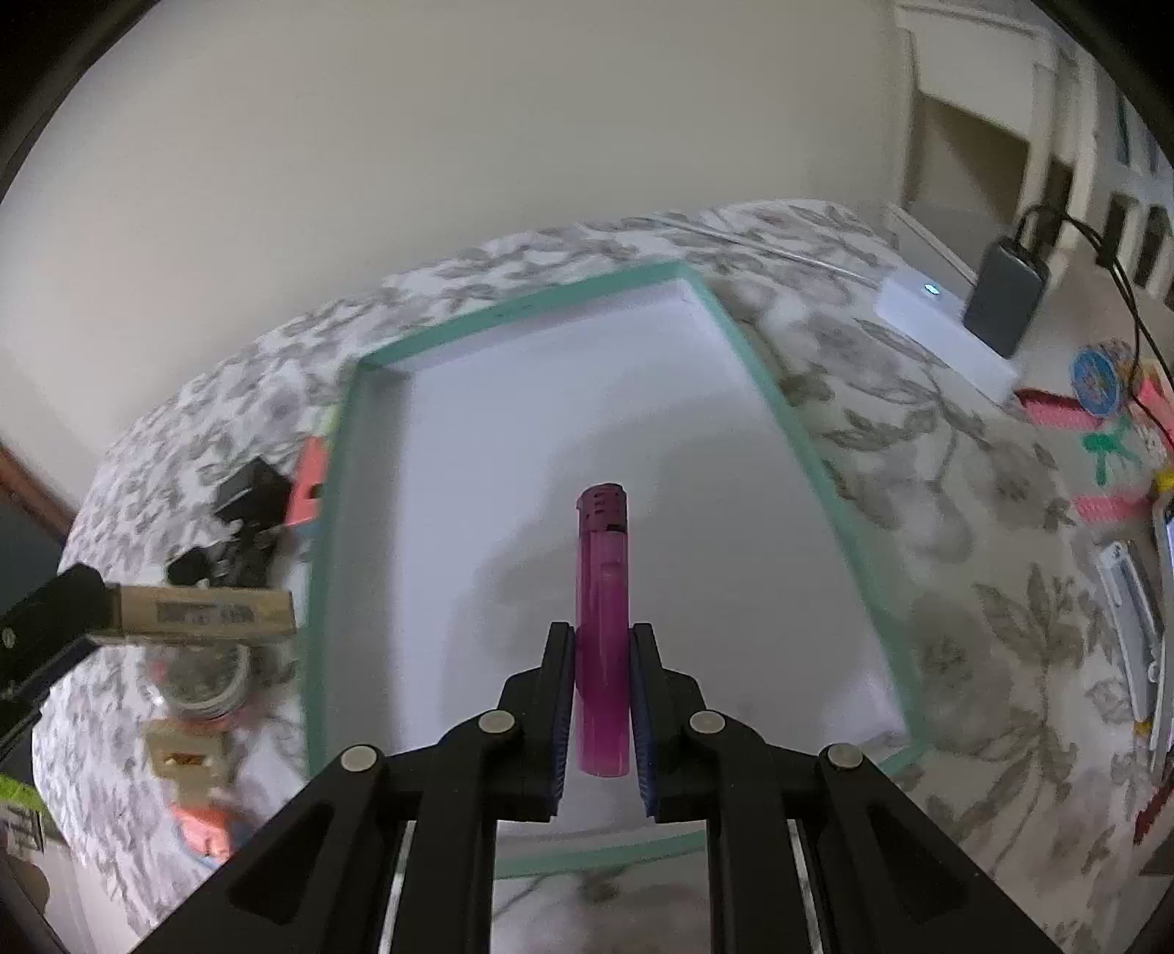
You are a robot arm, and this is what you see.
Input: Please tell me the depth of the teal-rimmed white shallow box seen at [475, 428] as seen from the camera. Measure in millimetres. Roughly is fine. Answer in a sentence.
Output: That's 249 millimetres.
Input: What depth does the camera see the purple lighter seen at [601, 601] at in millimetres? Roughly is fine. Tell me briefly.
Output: Maybe 118 millimetres.
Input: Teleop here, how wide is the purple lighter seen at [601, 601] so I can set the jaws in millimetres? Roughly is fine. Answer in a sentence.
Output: It's about 14 millimetres across.
